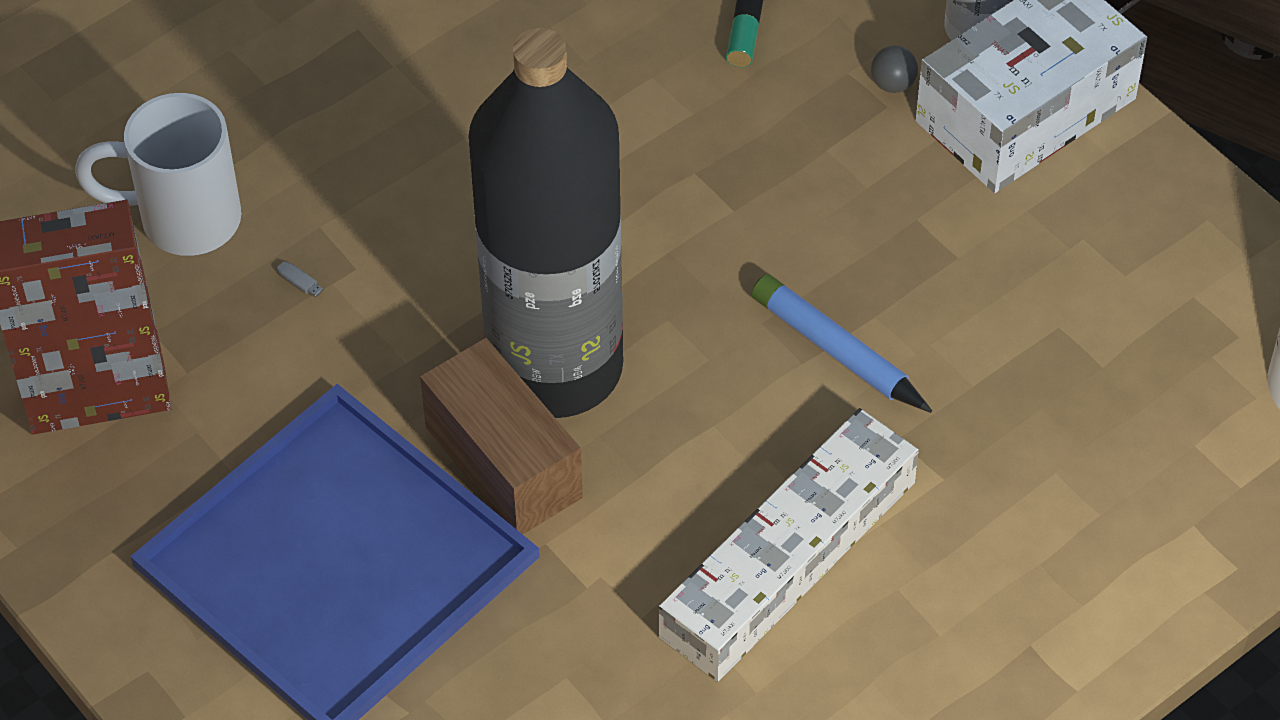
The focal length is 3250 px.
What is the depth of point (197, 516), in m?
2.02
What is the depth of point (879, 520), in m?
2.02
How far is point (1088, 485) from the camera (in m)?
2.03
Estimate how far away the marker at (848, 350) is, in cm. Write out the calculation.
True span ~ 14.5 cm
Opposite edges: (756, 282), (931, 412)
Span in pixels = sqrt((931 - 756)**2 + (412 - 282)**2) = 218 px
Depth = focal length * true span / span in pixels = 3250 * 14.5 / 218 = 216.2 cm
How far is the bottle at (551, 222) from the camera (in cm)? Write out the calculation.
True span ~ 8.6 cm
Opposite edges: (475, 225), (620, 220)
Span in pixels = sqrt((620 - 475)**2 + (225 - 220)**2) = 145 px
Depth = focal length * true span / span in pixels = 3250 * 8.6 / 145 = 192.8 cm
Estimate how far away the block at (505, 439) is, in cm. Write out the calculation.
True span ~ 11.7 cm
Opposite edges: (442, 364), (563, 509)
Span in pixels = sqrt((563 - 442)**2 + (509 - 364)**2) = 189 px
Depth = focal length * true span / span in pixels = 3250 * 11.7 / 189 = 201.2 cm
